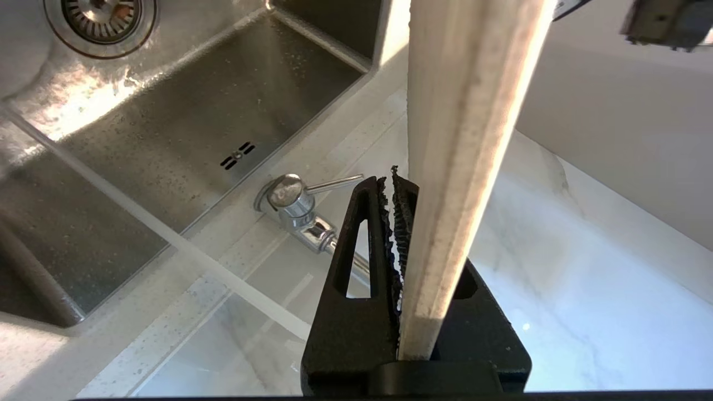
Give me the range from the camera to pixel (x=521, y=185). Answer: 63.9 cm
Determine whether pixel (x=29, y=262) is positioned at a distance of less than 27 cm from the camera. Yes or no? Answer: no
How far is pixel (x=313, y=58) from me, looking through this camera? Answer: 56.0 cm
